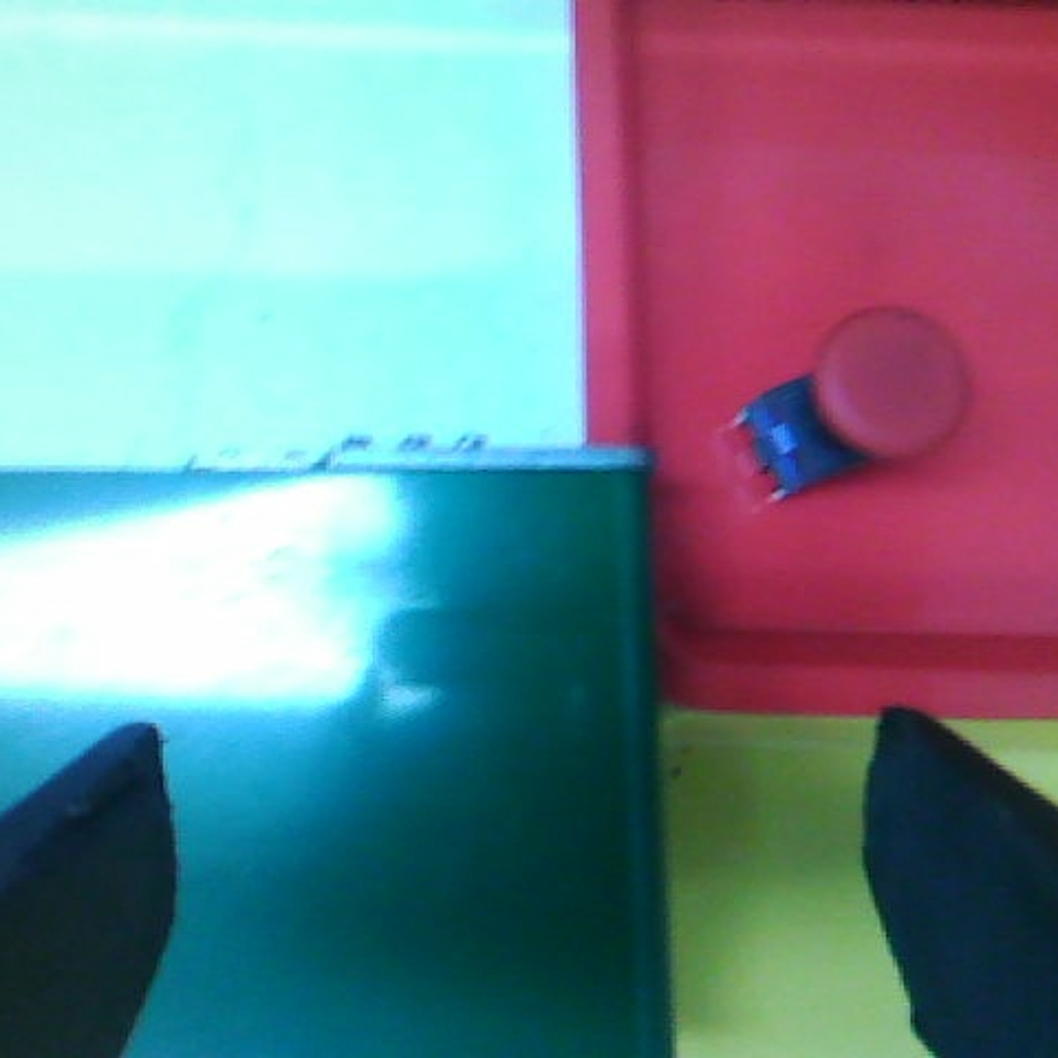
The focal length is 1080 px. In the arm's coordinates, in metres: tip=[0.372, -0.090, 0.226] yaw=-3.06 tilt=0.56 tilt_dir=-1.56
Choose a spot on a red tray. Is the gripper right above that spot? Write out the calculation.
Red tray: pixel (999, 170)
Spot straight below the gripper: (515, 759)
Error right in the image ≈ 0.161 m
Error up in the image ≈ 0.179 m
Image right, in the arm's axes = (cos(yaw), sin(yaw)) = (cos(-3.06), sin(-3.06)) = (-0.997, -0.082)
Image up, in the arm's axes = (-sin(yaw), cos(yaw)) = (0.082, -0.997)
Move = error right · image right + error up · image up = 0.161 · (-0.997, -0.082) + 0.179 · (0.082, -0.997) = (-0.146, -0.192) m
Goal = tip + move = (0.372, -0.090) + (-0.146, -0.192) = (0.226, -0.282) m
Distance to move = √((-0.146)² + (-0.192)²) = 0.241 m
Lined up (within 0.02 m)? 0.241 ≥ 0.02, so no
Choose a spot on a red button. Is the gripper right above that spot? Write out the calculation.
Red button: pixel (891, 373)
Spot straight below the gripper: (515, 759)
Error right in the image ≈ 0.092 m
Error up in the image ≈ 0.089 m
Image right, in the arm's axes = (cos(yaw), sin(yaw)) = (cos(-3.06), sin(-3.06)) = (-0.997, -0.082)
Image up, in the arm's axes = (-sin(yaw), cos(yaw)) = (0.082, -0.997)
Move = error right · image right + error up · image up = 0.092 · (-0.997, -0.082) + 0.089 · (0.082, -0.997) = (-0.084, -0.096) m
Goal = tip + move = (0.372, -0.090) + (-0.084, -0.096) = (0.288, -0.186) m
Distance to move = √((-0.084)² + (-0.096)²) = 0.128 m
Lined up (within 0.02 m)? 0.128 ≥ 0.02, so no
